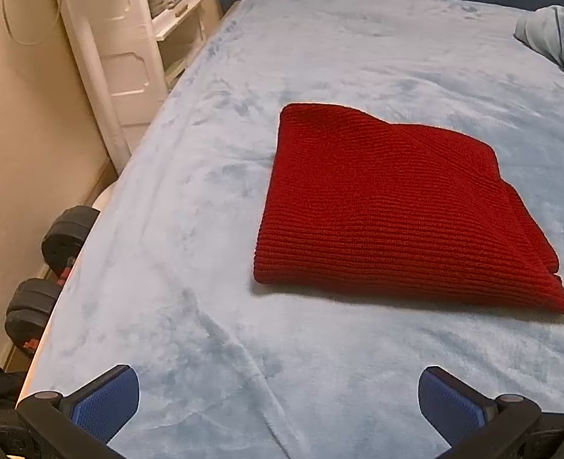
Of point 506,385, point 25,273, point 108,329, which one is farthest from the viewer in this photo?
point 25,273

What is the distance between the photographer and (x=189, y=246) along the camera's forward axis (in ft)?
1.598

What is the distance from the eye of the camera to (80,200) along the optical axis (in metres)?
1.172

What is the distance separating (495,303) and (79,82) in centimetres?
121.1

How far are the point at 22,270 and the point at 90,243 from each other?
56.2cm

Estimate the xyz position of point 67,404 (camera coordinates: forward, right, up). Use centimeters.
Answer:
(9.3, -5.4, -4.3)

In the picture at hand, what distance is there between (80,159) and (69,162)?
60 mm

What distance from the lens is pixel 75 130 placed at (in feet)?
3.707

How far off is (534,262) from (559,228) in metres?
0.161

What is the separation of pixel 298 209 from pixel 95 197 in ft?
3.344

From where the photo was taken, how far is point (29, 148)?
0.933m

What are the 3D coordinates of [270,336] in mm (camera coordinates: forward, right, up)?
(392, -11, -98)

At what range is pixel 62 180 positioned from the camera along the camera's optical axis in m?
1.081

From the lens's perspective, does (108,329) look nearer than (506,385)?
No

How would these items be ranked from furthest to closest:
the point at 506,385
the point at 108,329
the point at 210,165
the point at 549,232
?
the point at 210,165 → the point at 549,232 → the point at 108,329 → the point at 506,385

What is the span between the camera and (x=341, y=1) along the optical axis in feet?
3.942

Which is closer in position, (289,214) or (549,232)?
(289,214)

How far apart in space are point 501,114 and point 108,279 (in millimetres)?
678

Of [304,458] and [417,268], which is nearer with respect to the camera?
[304,458]

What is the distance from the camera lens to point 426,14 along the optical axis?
3.667ft

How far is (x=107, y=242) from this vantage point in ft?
1.663

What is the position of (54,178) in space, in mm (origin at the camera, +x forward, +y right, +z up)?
(1044, -610, 147)

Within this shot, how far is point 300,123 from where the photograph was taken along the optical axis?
20.61 inches
